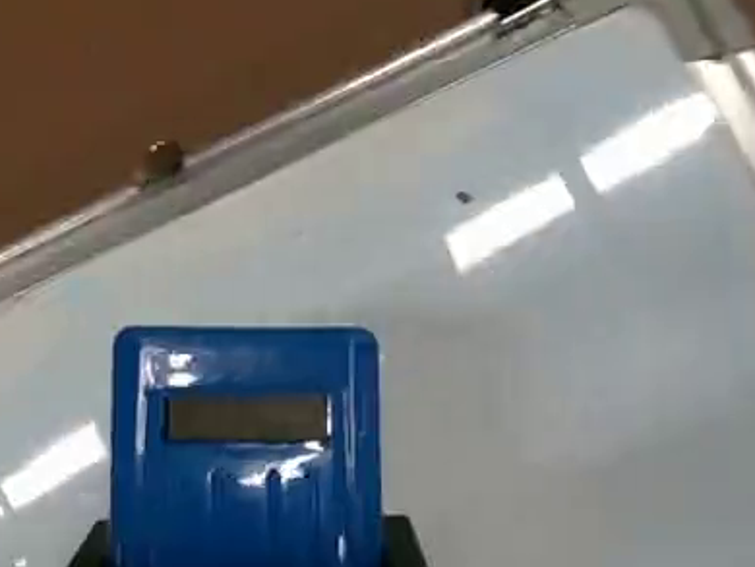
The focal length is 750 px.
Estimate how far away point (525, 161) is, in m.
0.23
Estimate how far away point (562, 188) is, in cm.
22.5
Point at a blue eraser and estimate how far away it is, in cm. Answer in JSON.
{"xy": [242, 511], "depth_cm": 13.0}
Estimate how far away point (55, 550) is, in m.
0.23
